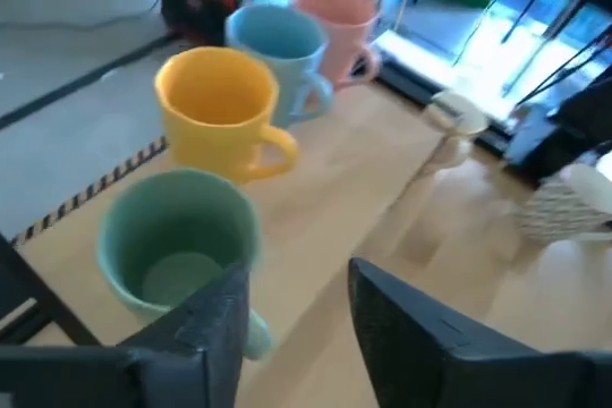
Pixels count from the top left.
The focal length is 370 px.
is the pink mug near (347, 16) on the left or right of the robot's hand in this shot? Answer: Right.
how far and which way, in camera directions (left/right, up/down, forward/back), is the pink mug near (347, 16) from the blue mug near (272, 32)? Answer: Right: 8.0 centimeters, up: 3.4 centimeters, forward: 3.6 centimeters.
